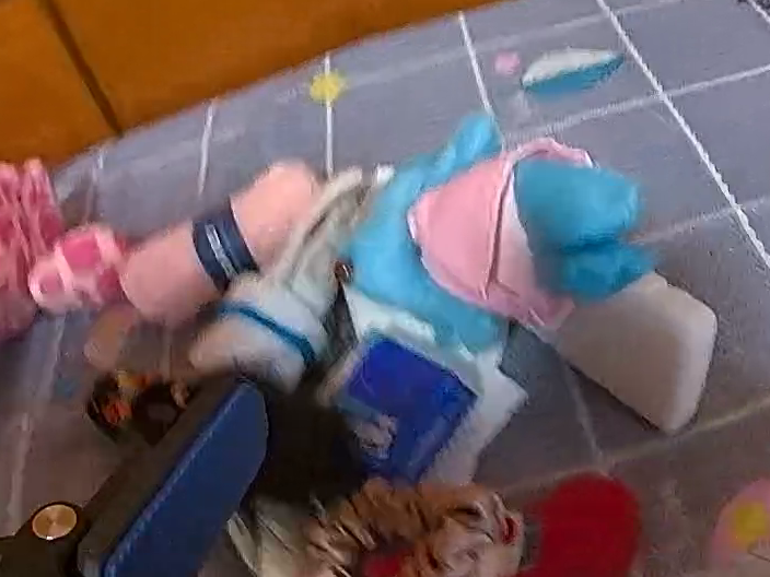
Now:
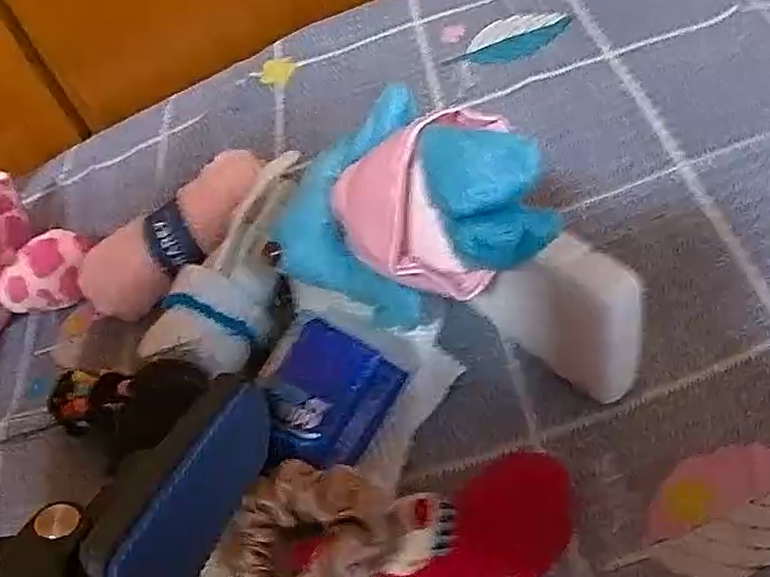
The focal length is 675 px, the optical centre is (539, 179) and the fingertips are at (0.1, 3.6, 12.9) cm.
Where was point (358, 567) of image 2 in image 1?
out of view
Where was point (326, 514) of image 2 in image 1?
[413, 532]
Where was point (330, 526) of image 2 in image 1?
[410, 544]
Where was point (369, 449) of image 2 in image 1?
[434, 468]
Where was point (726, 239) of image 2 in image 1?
out of view
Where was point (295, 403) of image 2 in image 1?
[364, 420]
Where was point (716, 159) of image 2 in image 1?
[768, 203]
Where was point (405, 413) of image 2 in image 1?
[471, 434]
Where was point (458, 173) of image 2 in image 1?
[568, 205]
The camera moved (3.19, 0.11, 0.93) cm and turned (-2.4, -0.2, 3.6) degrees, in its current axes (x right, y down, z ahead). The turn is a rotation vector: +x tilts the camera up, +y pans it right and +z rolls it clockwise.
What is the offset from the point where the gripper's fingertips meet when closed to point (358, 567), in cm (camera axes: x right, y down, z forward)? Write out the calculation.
Match in image 1: out of view, so can't triangulate
Depth ~ 16.1 cm
Right of the camera ~ -5.1 cm
Down from the camera ~ 10.9 cm
Offset = (right, down, depth) - fingertips = (-5.1, 10.9, 16.1) - (0.1, 3.6, 12.9) = (-5.2, 7.3, 3.2) cm
Between the fingers? no
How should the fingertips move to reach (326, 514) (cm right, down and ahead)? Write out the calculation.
Match in image 1: (413, 532)
Lens distortion: too large to triangulate
Depth ~ 17.3 cm
Right of the camera ~ -6.3 cm
Down from the camera ~ 9.8 cm
Offset = (right, down, depth) - fingertips = (-6.3, 9.8, 17.3) - (0.1, 3.6, 12.9) = (-6.4, 6.2, 4.4) cm
Between the fingers? no
